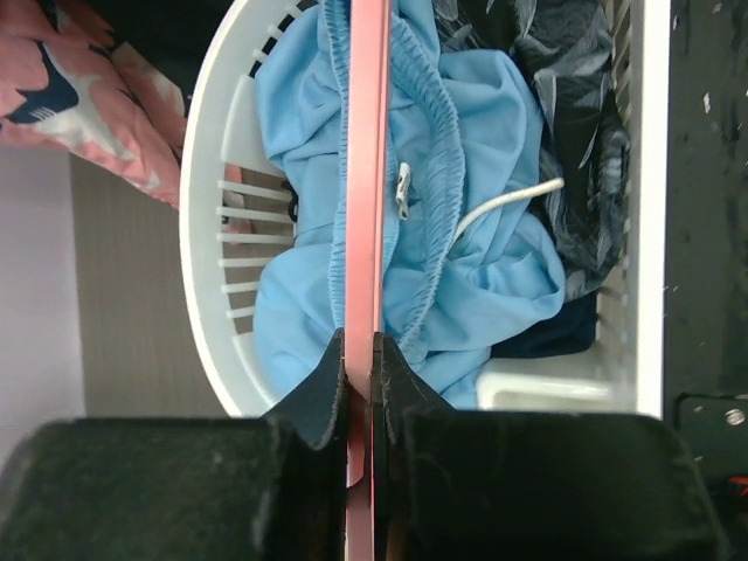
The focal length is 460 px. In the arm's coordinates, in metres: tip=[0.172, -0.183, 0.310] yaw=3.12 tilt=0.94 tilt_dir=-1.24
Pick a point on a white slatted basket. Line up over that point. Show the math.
White slatted basket: pixel (616, 376)
Spot straight below the gripper: (477, 306)
Offset right in the image ≈ 0.084 m
Offset up in the image ≈ -0.043 m
Image right, in the arm's axes = (cos(yaw), sin(yaw)) = (cos(3.12), sin(3.12)) = (-1.000, 0.022)
Image up, in the arm's axes = (-sin(yaw), cos(yaw)) = (-0.022, -1.000)
Move = offset right · image right + offset up · image up = 0.084 · (-1.000, 0.022) + (-0.043) · (-0.022, -1.000) = (-0.083, 0.045) m
New position = tip + move = (0.172, -0.183) + (-0.083, 0.045) = (0.089, -0.138) m
Distance to move = √((-0.083)² + 0.045²) = 0.094 m
Lined up before moving (within 0.02 m)? 0.094 ≥ 0.02, so no
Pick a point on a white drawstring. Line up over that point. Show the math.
White drawstring: pixel (539, 189)
Spot straight below the gripper: (477, 306)
Offset right in the image ≈ 0.038 m
Offset up in the image ≈ 0.075 m
Image right, in the arm's axes = (cos(yaw), sin(yaw)) = (cos(3.12), sin(3.12)) = (-1.000, 0.022)
Image up, in the arm's axes = (-sin(yaw), cos(yaw)) = (-0.022, -1.000)
Move = offset right · image right + offset up · image up = 0.038 · (-1.000, 0.022) + 0.075 · (-0.022, -1.000) = (-0.040, -0.074) m
New position = tip + move = (0.172, -0.183) + (-0.040, -0.074) = (0.132, -0.257) m
Distance to move = √((-0.040)² + (-0.074)²) = 0.084 m
Lined up before moving (within 0.02 m)? 0.084 ≥ 0.02, so no
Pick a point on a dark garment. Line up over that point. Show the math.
Dark garment: pixel (556, 40)
Spot straight below the gripper: (477, 306)
Offset right in the image ≈ 0.048 m
Offset up in the image ≈ 0.173 m
Image right, in the arm's axes = (cos(yaw), sin(yaw)) = (cos(3.12), sin(3.12)) = (-1.000, 0.022)
Image up, in the arm's axes = (-sin(yaw), cos(yaw)) = (-0.022, -1.000)
Move = offset right · image right + offset up · image up = 0.048 · (-1.000, 0.022) + 0.173 · (-0.022, -1.000) = (-0.052, -0.172) m
New position = tip + move = (0.172, -0.183) + (-0.052, -0.172) = (0.120, -0.355) m
Distance to move = √((-0.052)² + (-0.172)²) = 0.180 m
Lined up before moving (within 0.02 m)? 0.180 ≥ 0.02, so no
